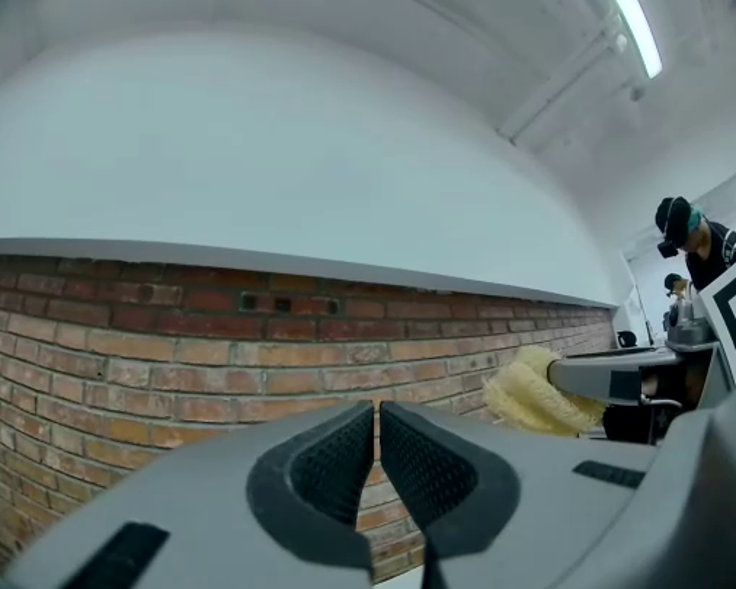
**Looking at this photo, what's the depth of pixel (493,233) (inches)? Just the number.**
27.2

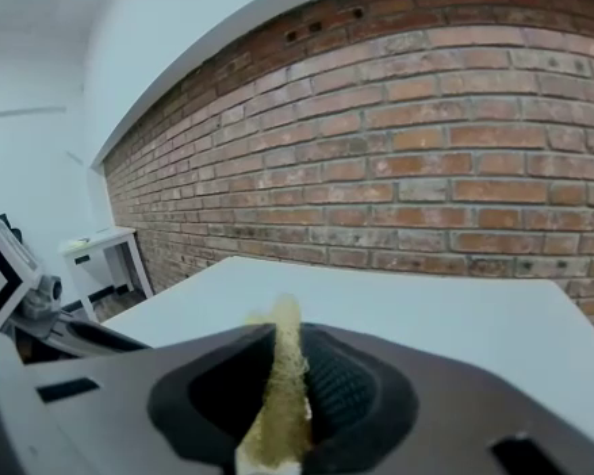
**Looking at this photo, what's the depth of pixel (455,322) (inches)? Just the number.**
9.7

